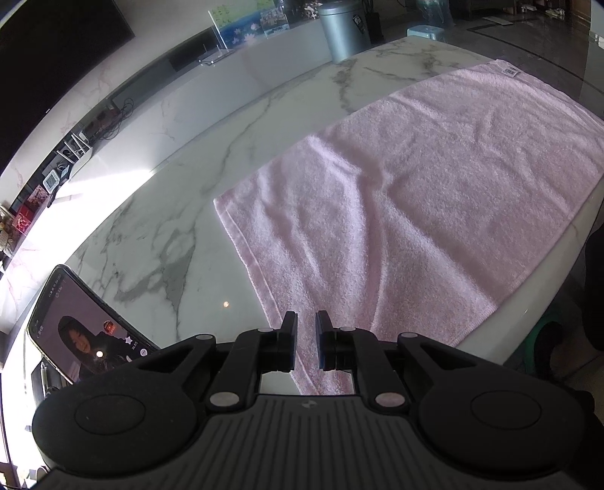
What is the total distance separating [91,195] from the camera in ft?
3.840

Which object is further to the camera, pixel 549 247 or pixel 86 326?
pixel 549 247

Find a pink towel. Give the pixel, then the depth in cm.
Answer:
[408, 210], 26.2 cm

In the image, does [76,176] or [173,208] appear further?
[76,176]

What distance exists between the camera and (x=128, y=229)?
0.405m

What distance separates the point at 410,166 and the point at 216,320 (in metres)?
0.263

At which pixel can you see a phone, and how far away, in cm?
[83, 332], 13.8 cm

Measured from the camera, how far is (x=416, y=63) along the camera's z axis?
0.441 metres

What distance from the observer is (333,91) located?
1.435ft

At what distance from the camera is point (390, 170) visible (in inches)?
11.65

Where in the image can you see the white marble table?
(158, 210)

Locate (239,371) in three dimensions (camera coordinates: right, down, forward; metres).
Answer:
(-0.019, 0.035, 0.073)

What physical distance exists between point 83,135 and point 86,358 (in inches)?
64.56

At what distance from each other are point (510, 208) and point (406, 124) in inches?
6.99

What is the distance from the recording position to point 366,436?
0.048 m

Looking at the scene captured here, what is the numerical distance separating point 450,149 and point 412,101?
0.403 feet

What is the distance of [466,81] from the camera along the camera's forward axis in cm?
36.1

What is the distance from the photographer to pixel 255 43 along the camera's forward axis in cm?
120.4

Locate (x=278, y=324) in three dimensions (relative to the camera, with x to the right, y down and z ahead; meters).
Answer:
(-0.027, 0.067, 0.242)

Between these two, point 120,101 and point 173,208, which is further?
point 120,101
